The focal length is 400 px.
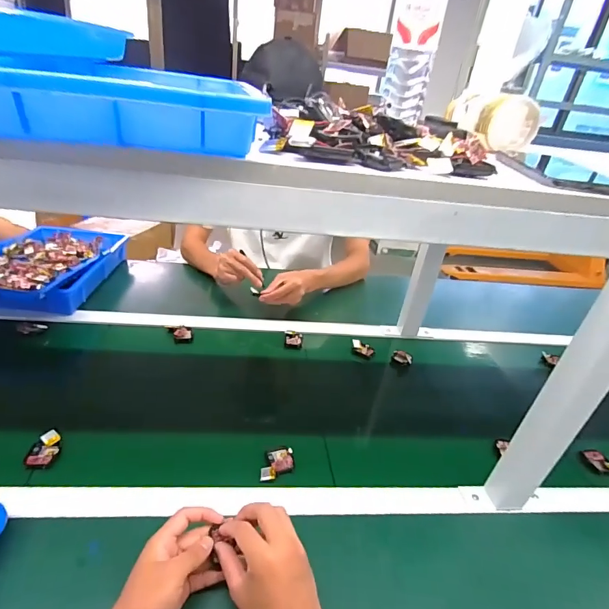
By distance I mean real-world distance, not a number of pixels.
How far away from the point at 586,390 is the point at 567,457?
29.4cm

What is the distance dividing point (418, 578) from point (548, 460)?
0.712ft

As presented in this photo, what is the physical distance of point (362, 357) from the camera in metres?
0.822

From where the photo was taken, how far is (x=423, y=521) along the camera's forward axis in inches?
20.18

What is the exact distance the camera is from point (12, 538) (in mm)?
408

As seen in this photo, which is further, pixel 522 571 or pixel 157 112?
pixel 522 571

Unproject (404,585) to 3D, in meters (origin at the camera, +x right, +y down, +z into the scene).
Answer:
(0.119, 0.338, 0.452)

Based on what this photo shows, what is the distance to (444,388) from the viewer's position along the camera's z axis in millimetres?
739

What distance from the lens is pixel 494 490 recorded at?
21.36 inches

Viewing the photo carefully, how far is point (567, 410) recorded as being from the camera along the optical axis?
0.459m

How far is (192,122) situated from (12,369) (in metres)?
0.890

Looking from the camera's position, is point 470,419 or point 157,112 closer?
point 157,112

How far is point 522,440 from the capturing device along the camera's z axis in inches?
19.99

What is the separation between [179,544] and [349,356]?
1.650 ft

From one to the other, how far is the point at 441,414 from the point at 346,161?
0.538 metres

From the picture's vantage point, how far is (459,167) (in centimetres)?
37.3

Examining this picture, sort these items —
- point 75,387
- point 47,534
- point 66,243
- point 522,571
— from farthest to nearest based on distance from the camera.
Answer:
1. point 66,243
2. point 75,387
3. point 522,571
4. point 47,534

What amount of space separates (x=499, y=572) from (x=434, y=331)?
53.4 cm

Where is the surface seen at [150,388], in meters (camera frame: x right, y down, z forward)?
(-0.305, 0.170, 0.768)

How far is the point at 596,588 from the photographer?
482mm

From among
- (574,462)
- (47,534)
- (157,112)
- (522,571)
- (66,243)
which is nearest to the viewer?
(157,112)

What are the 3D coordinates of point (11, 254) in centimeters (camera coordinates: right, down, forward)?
(-65.2, -10.5, 88.3)
